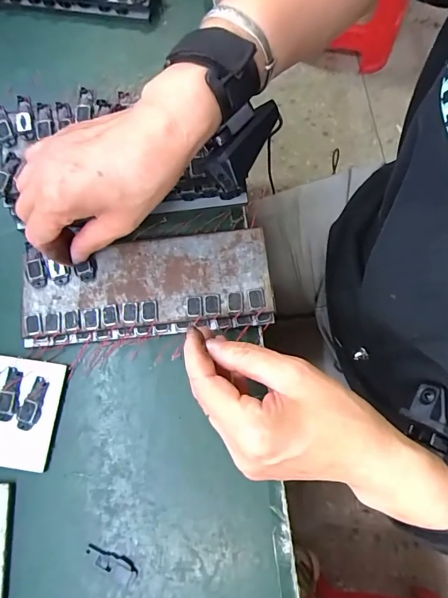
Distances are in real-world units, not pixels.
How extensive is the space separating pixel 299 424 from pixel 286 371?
32 mm

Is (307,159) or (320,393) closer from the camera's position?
(320,393)

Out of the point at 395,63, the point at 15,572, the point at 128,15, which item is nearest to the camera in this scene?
the point at 15,572

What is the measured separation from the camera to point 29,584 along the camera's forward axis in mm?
277

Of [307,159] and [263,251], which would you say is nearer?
[263,251]

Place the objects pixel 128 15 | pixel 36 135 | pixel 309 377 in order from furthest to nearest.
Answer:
pixel 128 15 → pixel 36 135 → pixel 309 377

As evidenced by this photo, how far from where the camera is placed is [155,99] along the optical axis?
0.24 meters

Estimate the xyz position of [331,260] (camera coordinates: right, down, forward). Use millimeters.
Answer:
(124, -44, 438)

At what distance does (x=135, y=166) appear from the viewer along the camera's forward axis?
23.6 cm

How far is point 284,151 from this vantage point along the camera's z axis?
112.5 centimetres

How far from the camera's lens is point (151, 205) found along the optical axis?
257 millimetres

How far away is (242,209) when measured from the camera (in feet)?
1.08

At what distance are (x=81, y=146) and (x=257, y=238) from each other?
14.6 centimetres

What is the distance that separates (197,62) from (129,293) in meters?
0.17

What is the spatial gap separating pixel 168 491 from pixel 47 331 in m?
0.15

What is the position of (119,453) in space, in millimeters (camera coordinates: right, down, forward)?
(-81, 119, 296)

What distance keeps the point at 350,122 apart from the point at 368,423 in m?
1.12

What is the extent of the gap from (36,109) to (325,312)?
1.146 feet

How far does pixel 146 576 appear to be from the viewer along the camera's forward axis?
0.28 meters

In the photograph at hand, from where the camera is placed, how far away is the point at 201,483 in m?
0.29

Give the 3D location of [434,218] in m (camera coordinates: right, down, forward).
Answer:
(0.120, -0.046, 0.218)

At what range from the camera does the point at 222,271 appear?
0.31 meters

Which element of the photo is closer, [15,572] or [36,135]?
[15,572]
